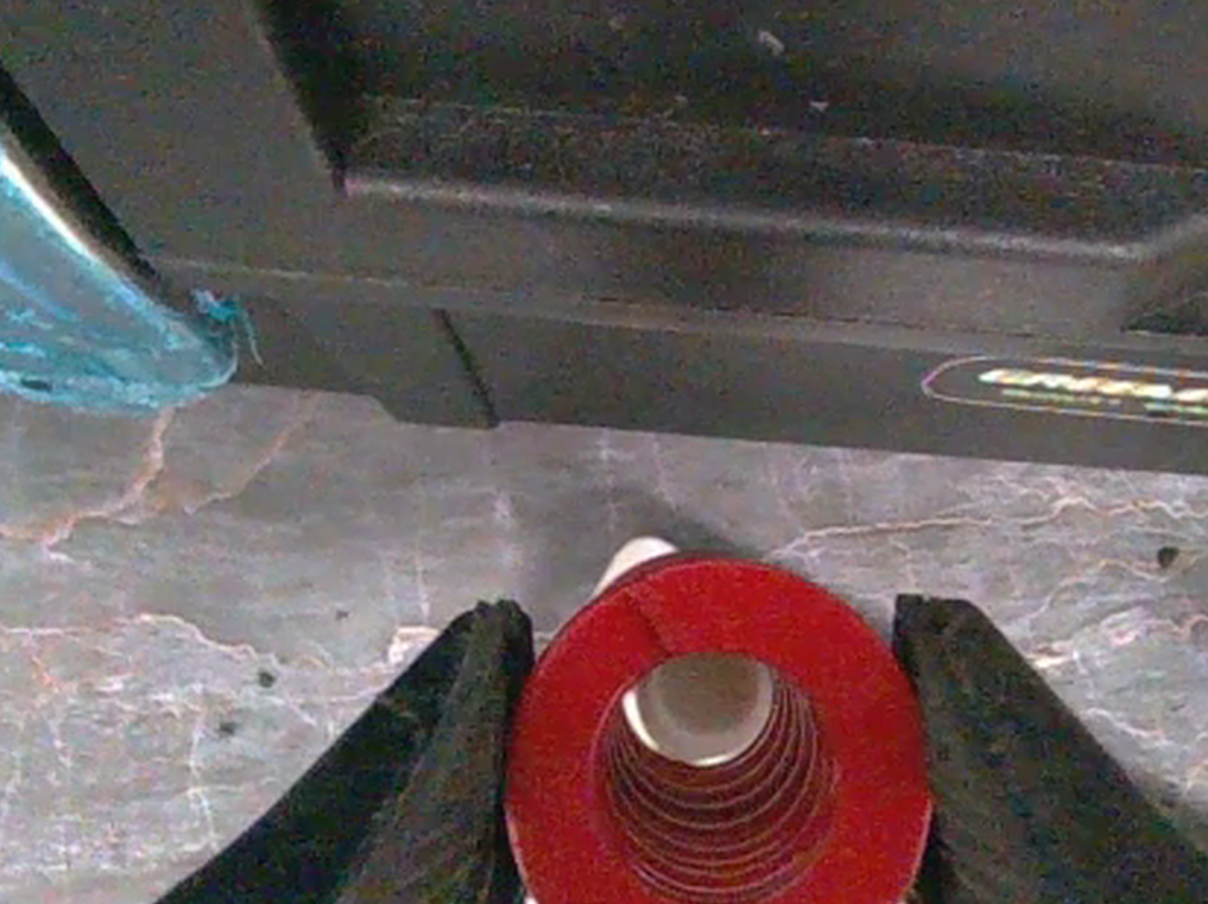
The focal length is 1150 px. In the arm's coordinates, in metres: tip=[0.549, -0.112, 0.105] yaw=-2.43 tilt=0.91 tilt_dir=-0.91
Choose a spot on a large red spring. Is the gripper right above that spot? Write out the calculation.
Large red spring: pixel (718, 844)
Where the gripper would land: (726, 741)
Offset right in the image ≈ -0.001 m
Offset up in the image ≈ -0.010 m
Image right, in the arm's axes = (cos(yaw), sin(yaw)) = (cos(-2.43), sin(-2.43)) = (-0.757, -0.653)
Image up, in the arm's axes = (-sin(yaw), cos(yaw)) = (0.653, -0.757)
Move = offset right × image right + offset up × image up = -0.001 × (-0.757, -0.653) + (-0.010) × (0.653, -0.757) = (-0.006, 0.008) m
Goal = tip + move = (0.549, -0.112) + (-0.006, 0.008) = (0.543, -0.104) m
Distance to move = √((-0.006)² + 0.008²) = 0.010 m
Lined up (within 0.02 m)? 0.010 < 0.02, so yes
